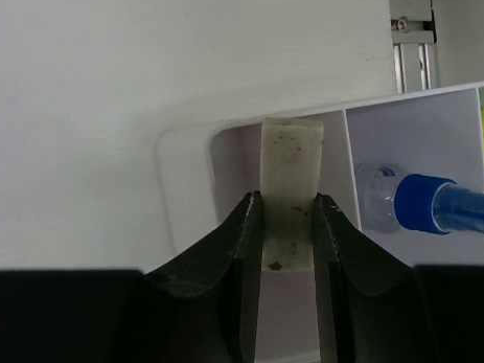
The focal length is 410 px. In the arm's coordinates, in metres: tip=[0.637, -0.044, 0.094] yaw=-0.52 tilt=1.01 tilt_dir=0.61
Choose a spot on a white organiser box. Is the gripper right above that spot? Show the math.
White organiser box: pixel (427, 131)
Where the gripper would land: (287, 202)
Error right in the picture ~ 0.067 m
Error up in the picture ~ 0.027 m
Picture right, in the arm's axes = (cos(yaw), sin(yaw)) = (cos(-0.52), sin(-0.52)) = (0.868, -0.497)
Picture up, in the arm's axes = (-sin(yaw), cos(yaw)) = (0.497, 0.868)
Move = error right * picture right + error up * picture up = 0.067 * (0.868, -0.497) + 0.027 * (0.497, 0.868) = (0.072, -0.010) m
Goal = tip + move = (0.637, -0.044) + (0.072, -0.010) = (0.709, -0.054) m
Length of the move = sqrt(0.072**2 + (-0.010)**2) = 0.073 m
Lined up (within 0.02 m)? 0.073 >= 0.02, so no
